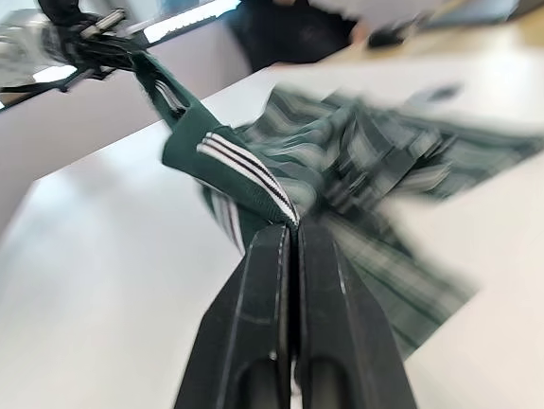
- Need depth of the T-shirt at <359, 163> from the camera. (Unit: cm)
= 25
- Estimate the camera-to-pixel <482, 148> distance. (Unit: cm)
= 22
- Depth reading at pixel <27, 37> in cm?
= 36
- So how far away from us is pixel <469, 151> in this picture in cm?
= 22
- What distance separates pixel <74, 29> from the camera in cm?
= 34
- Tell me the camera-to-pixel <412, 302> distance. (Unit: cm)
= 14
